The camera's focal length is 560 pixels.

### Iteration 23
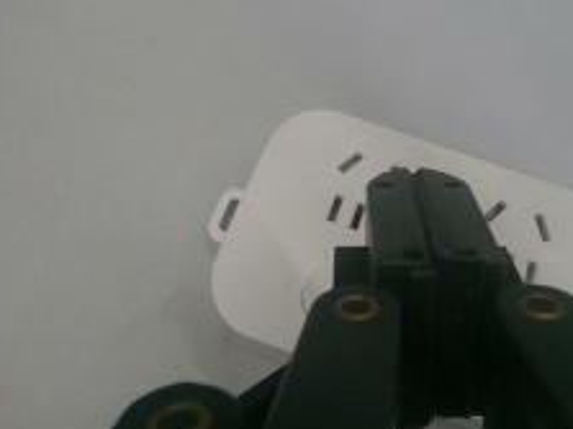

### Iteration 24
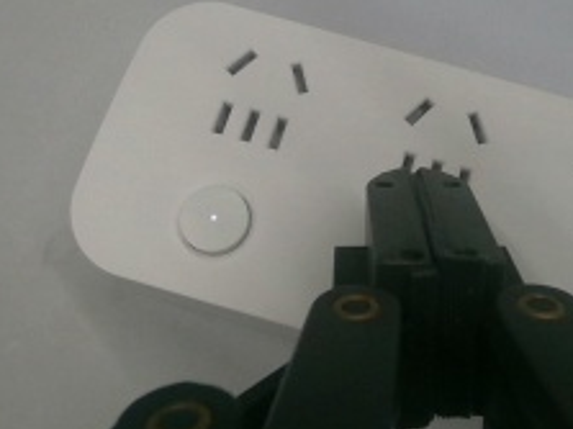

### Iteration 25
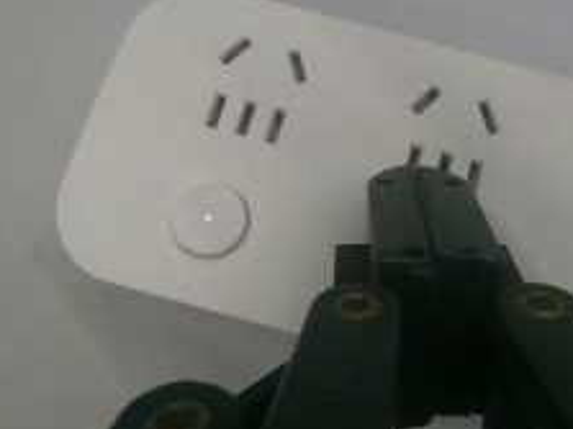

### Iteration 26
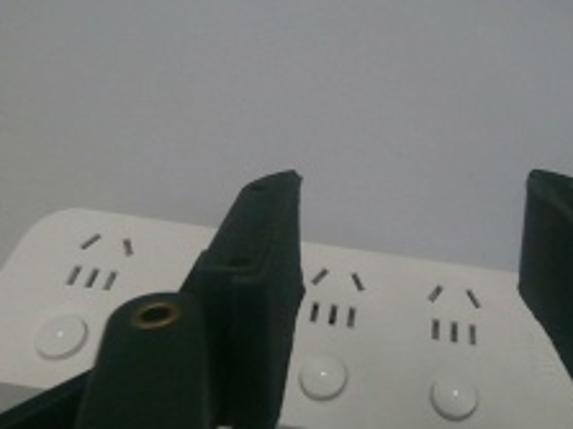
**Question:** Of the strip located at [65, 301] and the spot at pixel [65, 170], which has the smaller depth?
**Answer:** the strip located at [65, 301]

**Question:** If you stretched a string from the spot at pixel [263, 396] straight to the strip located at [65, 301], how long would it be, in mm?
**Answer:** about 138 mm

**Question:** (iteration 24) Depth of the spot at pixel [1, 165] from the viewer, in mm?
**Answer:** about 158 mm

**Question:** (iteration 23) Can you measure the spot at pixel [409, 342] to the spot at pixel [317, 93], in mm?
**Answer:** about 140 mm

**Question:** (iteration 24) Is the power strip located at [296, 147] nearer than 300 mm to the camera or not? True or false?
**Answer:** true

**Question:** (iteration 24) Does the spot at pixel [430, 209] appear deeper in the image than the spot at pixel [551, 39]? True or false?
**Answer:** false

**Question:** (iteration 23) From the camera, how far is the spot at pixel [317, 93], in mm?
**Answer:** about 197 mm

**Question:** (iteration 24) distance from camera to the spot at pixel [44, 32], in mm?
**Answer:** about 167 mm

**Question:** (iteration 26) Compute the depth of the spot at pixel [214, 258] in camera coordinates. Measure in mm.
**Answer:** about 78 mm

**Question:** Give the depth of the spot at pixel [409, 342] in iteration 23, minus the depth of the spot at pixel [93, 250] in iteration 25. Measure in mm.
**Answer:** -42 mm

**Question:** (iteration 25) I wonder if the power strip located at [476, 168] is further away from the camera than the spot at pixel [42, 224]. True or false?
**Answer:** false

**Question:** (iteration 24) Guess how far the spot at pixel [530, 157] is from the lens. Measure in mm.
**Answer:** about 119 mm

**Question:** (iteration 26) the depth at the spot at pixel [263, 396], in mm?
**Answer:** about 78 mm

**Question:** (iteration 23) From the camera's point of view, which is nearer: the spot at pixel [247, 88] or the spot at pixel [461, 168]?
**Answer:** the spot at pixel [461, 168]

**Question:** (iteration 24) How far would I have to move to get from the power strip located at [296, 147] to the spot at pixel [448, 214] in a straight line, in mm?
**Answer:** about 51 mm

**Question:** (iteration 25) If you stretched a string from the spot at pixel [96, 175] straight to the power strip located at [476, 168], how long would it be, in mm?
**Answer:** about 77 mm

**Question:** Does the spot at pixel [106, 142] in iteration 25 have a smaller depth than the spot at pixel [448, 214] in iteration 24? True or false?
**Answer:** false

